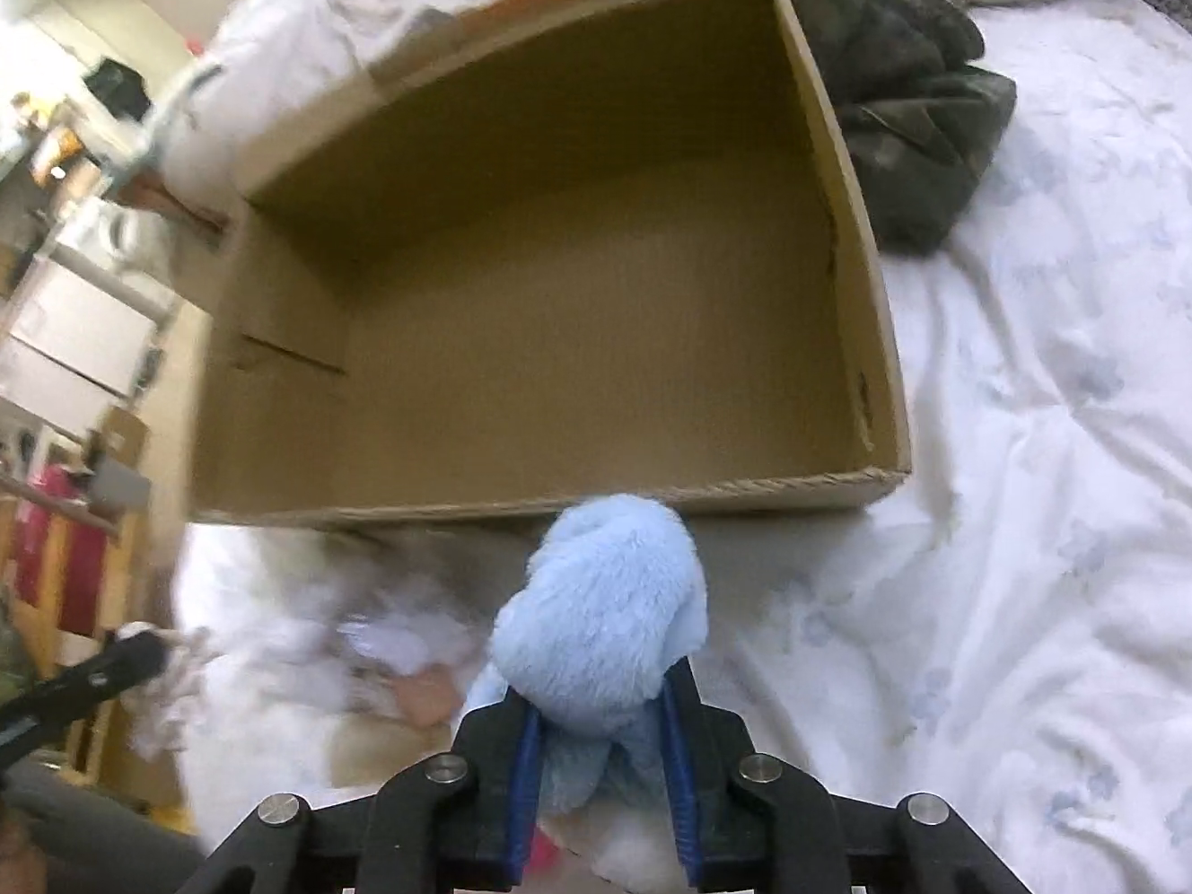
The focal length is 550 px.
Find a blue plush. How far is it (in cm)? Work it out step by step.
Position in the image: (610, 607)
Edge pixels: (494, 629), (662, 674)
Span in pixels = sqrt((662 - 494)**2 + (674 - 629)**2) = 174 px
Actual span ~ 3.3 cm
Depth = focal length * actual span / span in pixels = 550 * 3.3 / 174 = 10.4 cm
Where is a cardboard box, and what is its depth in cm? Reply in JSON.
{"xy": [565, 254], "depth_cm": 25.1}
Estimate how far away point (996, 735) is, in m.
0.144
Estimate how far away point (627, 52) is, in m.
0.156
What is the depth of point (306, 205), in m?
0.234
